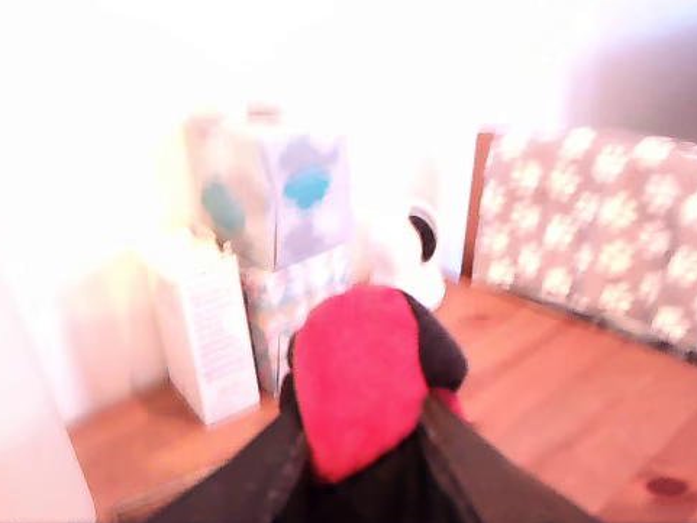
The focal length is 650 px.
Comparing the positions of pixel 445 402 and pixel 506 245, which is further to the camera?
pixel 506 245

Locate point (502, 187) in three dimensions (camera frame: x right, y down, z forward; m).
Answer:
(0.161, -0.077, 0.686)

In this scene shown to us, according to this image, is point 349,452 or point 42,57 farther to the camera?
point 42,57

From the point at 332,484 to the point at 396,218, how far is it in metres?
0.54

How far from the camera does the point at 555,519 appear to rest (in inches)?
3.14

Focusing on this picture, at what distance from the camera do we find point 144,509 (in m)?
0.48

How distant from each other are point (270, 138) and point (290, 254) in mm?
103

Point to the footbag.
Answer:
[362,380]

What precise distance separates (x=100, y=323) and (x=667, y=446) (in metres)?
0.46

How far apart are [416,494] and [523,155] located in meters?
0.59

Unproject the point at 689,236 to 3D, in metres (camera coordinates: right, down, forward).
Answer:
(0.292, -0.021, 0.570)

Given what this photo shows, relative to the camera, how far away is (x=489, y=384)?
57.0 cm

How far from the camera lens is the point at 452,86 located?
69.3 centimetres

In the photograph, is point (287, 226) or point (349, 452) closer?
point (349, 452)

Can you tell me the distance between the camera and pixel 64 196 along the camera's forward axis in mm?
506

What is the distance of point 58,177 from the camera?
0.50 metres

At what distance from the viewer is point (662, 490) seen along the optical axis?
45.8cm

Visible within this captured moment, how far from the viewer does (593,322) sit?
0.65 metres
